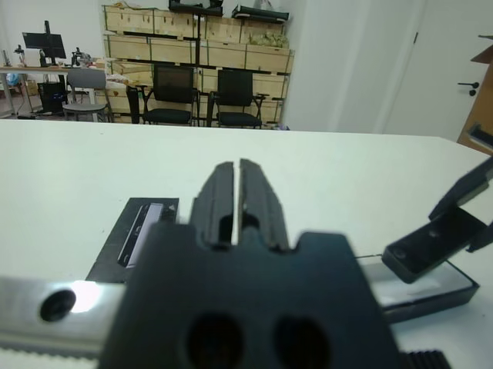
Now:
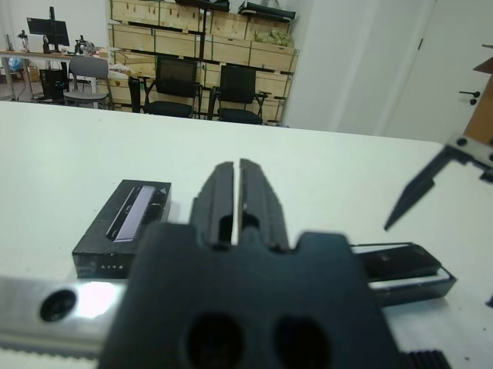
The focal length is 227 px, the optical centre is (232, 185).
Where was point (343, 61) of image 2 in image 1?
[339, 59]
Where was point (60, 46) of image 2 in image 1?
[57, 59]
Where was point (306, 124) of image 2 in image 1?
[305, 123]
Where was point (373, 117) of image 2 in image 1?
[372, 113]
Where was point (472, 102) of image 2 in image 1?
[471, 93]
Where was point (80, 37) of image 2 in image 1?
[76, 49]
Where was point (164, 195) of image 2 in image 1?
[173, 212]
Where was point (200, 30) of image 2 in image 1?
[195, 36]
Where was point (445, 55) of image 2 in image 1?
[441, 48]
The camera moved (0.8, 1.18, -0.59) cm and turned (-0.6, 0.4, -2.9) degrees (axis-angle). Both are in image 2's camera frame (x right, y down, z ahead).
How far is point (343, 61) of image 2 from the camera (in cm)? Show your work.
Same point in image 1: (339, 59)
Lens distortion: small
Corrected for the turn = (339, 59) rotated by (0.6, -0.4, 2.9) degrees = (344, 62)
Disparity in x = 344 - 343 = 1 px, too small to triangulate
Estimated depth: about 252.3 cm
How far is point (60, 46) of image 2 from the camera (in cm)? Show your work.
Same point in image 1: (57, 59)
Lens distortion: small
Corrected for the turn = (57, 59) rotated by (0.6, -0.4, 2.9) degrees = (60, 46)
Disparity in x = 60 - 60 = 0 px, too small to triangulate
Estimated depth: about 309.3 cm
